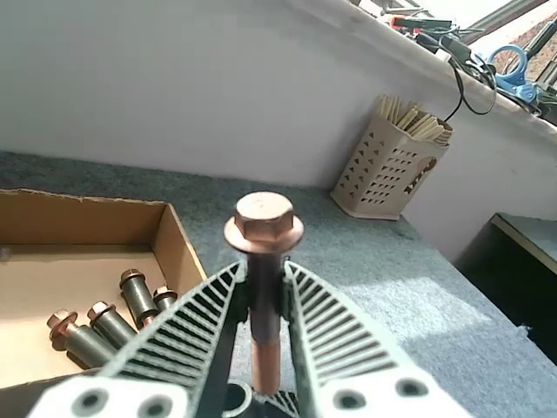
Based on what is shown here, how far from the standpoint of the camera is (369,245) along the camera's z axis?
0.59m

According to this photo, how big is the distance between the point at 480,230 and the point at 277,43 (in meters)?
0.74

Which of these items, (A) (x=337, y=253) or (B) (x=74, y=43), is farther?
(A) (x=337, y=253)

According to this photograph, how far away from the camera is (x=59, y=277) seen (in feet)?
1.02

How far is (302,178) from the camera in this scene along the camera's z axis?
629mm

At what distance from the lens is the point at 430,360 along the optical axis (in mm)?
433

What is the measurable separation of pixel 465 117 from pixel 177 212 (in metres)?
0.49

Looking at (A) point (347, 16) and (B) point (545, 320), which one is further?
(B) point (545, 320)

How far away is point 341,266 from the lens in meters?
0.51

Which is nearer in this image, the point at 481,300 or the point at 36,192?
the point at 36,192

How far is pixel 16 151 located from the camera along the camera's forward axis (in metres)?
0.41

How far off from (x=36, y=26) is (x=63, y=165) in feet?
0.47

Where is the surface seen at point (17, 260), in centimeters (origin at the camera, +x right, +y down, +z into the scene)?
(-20.2, 4.1, 30.6)

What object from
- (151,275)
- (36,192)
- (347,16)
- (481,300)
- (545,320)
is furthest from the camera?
(545,320)

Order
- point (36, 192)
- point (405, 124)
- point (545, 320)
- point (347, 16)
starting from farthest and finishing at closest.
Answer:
point (545, 320), point (405, 124), point (347, 16), point (36, 192)

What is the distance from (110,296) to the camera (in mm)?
318

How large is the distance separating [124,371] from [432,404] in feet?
0.20

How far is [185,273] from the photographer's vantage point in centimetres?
32.4

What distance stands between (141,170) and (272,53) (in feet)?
0.70

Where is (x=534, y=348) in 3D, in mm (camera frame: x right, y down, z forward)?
(359, 196, 549)

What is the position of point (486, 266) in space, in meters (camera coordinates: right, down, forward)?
(0.578, 0.162, 1.092)

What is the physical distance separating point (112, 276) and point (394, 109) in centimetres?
43.2

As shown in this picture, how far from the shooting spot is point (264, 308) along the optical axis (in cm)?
12.3
